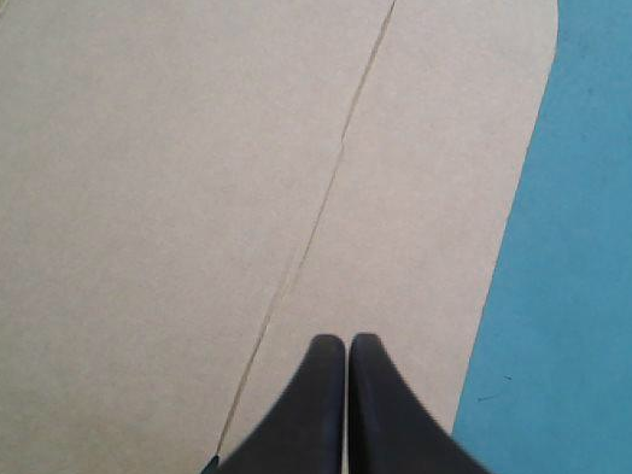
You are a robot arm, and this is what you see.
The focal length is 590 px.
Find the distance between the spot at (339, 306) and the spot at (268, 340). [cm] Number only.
3.8
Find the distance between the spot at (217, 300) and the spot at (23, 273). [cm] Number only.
8.8
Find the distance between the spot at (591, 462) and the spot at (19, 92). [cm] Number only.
33.7
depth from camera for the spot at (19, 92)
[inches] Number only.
11.9
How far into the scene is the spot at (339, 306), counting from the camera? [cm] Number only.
29.7
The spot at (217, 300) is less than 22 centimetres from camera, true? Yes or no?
No.
